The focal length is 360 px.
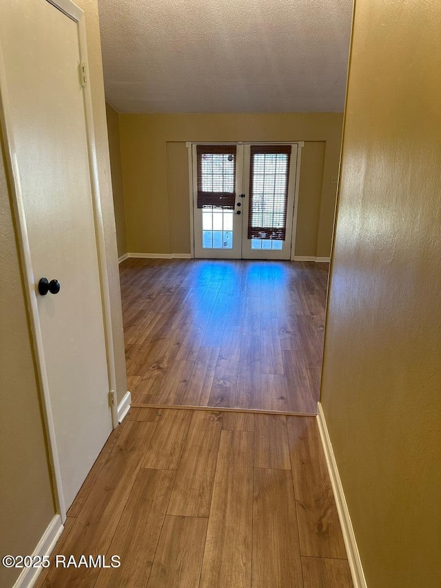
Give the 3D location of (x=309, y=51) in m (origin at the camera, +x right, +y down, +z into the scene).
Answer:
(0.95, -2.57, 3.79)

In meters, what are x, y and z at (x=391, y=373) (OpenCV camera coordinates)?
(0.51, 0.24, 1.06)

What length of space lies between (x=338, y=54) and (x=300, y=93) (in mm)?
1234

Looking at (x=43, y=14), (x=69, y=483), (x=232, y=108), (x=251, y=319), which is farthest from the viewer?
(x=232, y=108)

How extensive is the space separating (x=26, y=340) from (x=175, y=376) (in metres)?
1.58

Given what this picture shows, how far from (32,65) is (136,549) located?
72.8 inches

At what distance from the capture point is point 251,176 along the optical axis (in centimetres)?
623

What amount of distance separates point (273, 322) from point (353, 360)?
2.30 metres

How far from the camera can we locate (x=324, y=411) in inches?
82.0

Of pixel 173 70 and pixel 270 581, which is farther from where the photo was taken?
pixel 173 70

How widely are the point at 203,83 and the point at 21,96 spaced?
420cm

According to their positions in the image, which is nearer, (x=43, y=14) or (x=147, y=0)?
(x=43, y=14)

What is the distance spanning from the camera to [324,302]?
4449 millimetres

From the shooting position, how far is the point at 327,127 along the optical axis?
233 inches

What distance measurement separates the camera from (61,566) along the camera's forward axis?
1.36 m

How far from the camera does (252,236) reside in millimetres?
6543

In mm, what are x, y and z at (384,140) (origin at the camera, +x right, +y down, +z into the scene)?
(538, -503, 1169)

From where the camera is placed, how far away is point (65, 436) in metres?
1.54

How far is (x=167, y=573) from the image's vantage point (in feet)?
4.38

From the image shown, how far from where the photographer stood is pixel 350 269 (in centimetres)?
156

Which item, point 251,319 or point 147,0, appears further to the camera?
point 251,319

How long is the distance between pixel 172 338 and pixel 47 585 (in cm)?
219

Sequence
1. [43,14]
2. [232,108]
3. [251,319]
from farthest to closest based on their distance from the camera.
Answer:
1. [232,108]
2. [251,319]
3. [43,14]
